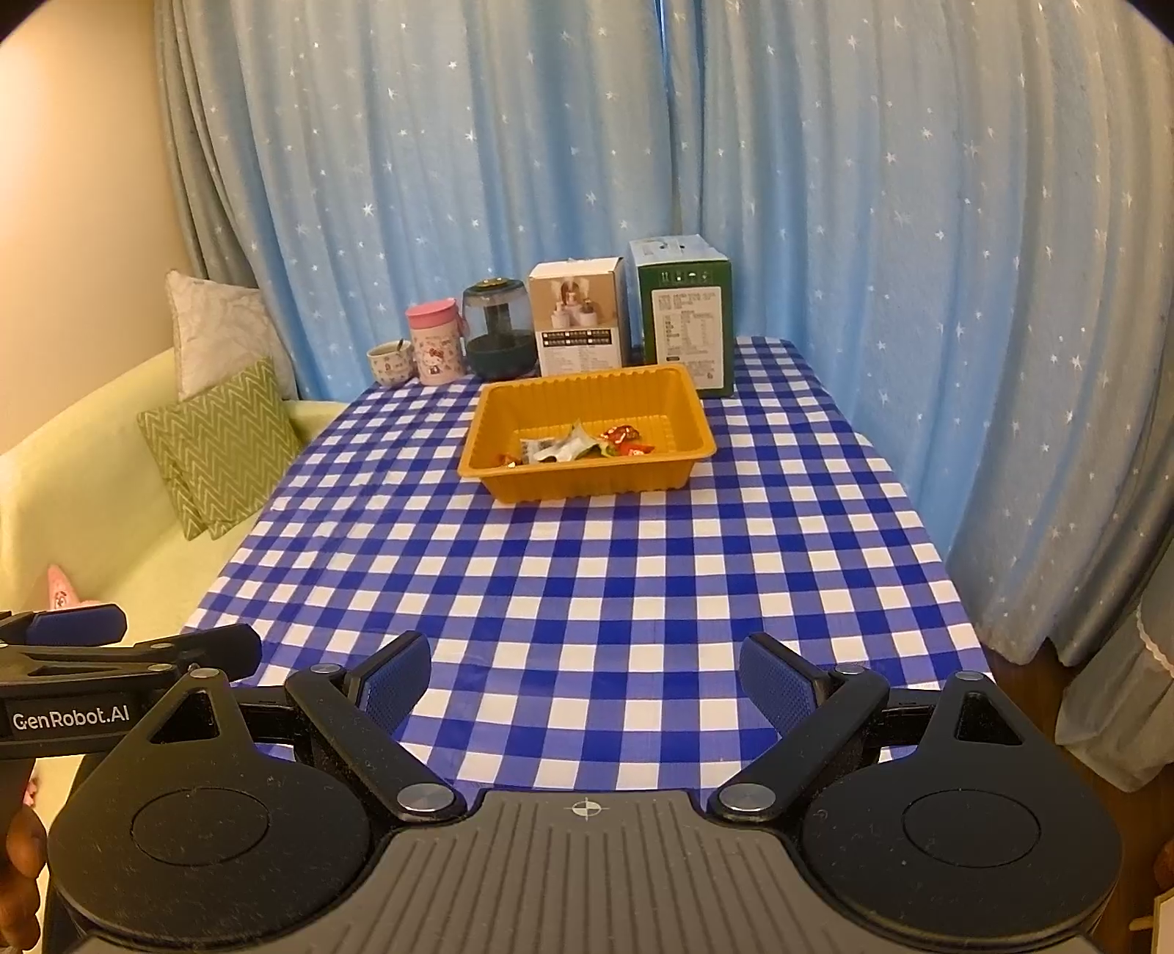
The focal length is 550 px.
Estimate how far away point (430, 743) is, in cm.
37.9
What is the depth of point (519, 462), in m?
0.659
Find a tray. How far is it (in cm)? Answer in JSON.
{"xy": [588, 478], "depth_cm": 59.1}
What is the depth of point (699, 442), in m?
0.577
